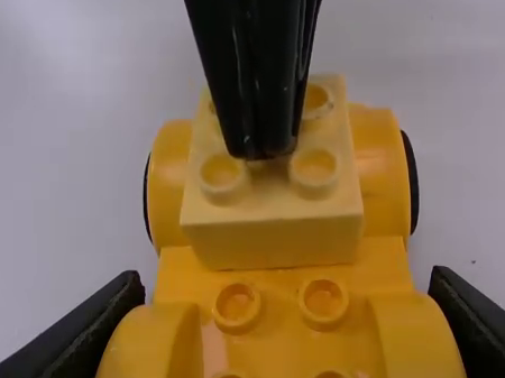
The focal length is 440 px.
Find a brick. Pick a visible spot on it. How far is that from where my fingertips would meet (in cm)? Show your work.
Where the fingertips would meet: at (287, 294), depth ≈ 9.5 cm
Brick: at (277, 237), depth ≈ 8.3 cm
Forward = object depth - fingertip depth = 8.3 - 9.5 = -1.2 cm
Right of the fingertips ≈ -0.2 cm
Down from the fingertips ≈ -1.5 cm
Straight-line distance = √(forward² + right² + down²) = √((-1.2)² + (-0.2)² + (-1.5)²) = 1.9 cm
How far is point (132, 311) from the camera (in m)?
0.079
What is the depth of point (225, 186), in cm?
8.0
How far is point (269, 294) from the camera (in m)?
0.087
